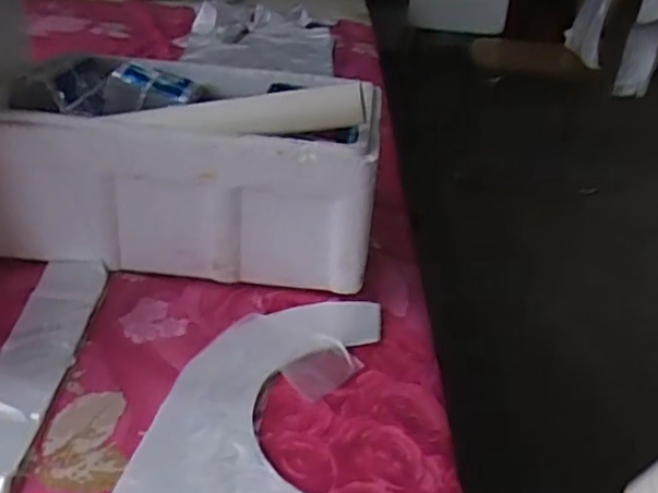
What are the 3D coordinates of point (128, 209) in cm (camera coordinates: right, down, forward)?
(-18.5, -3.4, 63.9)

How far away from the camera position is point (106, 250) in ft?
2.18

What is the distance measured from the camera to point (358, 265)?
2.191ft

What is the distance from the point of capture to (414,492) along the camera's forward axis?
1.612 ft

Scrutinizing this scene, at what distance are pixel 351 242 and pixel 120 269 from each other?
0.750 feet

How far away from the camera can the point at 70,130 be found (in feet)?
2.00

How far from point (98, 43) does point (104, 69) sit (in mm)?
762

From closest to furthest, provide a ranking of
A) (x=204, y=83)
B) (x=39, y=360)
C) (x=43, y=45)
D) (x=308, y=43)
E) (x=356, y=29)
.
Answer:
(x=39, y=360)
(x=204, y=83)
(x=43, y=45)
(x=308, y=43)
(x=356, y=29)

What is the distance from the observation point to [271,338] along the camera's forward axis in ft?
1.98

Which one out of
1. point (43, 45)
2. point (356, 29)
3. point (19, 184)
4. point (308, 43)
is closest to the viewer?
point (19, 184)

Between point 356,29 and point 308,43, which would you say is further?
point 356,29

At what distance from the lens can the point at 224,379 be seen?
1.835 ft

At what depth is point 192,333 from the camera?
61.9cm

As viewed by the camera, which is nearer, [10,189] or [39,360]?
[39,360]

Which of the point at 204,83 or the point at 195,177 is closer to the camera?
the point at 195,177

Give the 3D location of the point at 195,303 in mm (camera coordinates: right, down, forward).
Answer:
(-126, 54, 656)

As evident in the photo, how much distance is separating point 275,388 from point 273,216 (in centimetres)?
16.4

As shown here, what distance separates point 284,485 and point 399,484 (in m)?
0.09

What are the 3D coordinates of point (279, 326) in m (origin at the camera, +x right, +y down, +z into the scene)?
(-0.044, 0.072, 0.618)

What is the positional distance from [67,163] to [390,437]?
1.195 feet

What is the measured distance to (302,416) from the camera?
1.796ft

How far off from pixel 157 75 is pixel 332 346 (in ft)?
1.19

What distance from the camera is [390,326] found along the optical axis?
65.9 cm
